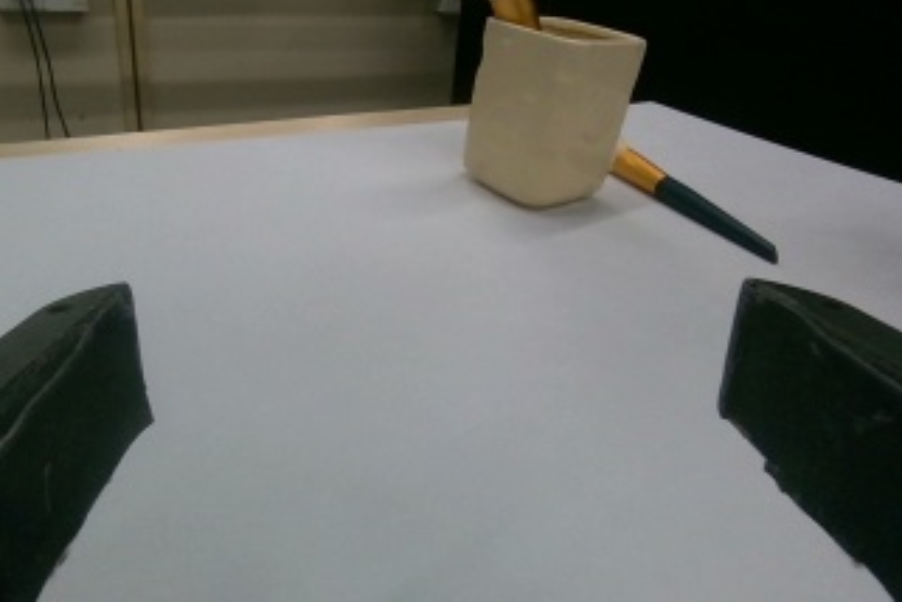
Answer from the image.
[request] Cutting the print down the middle and keeping only the left piece, would you still have most of the orange-and-dark stick at column 633, row 170?
[reply] no
[request] Would a gripper nudging the orange-and-dark stick at column 633, row 170 straight to the image's closest side edge push it right or left?
[reply] right
